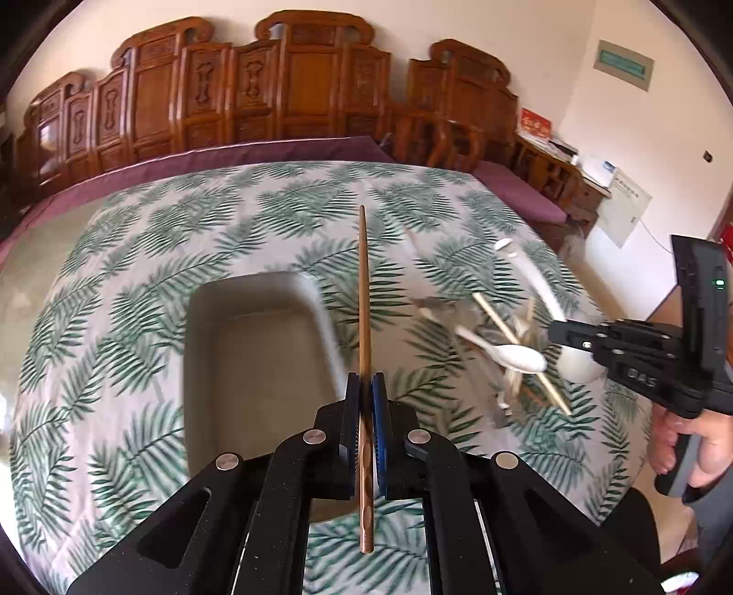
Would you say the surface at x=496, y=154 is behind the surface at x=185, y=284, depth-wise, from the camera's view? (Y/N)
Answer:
Y
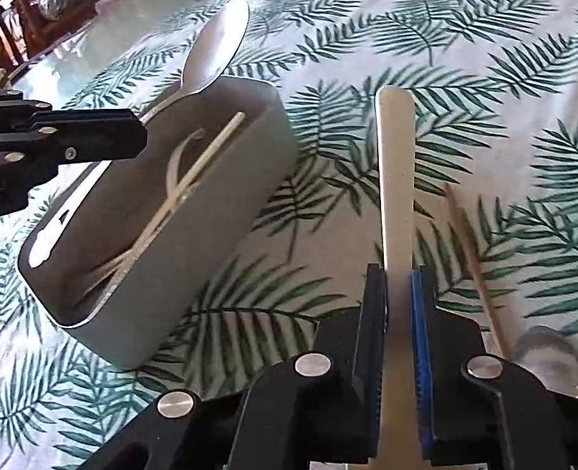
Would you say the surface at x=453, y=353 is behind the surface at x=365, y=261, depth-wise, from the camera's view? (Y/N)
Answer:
N
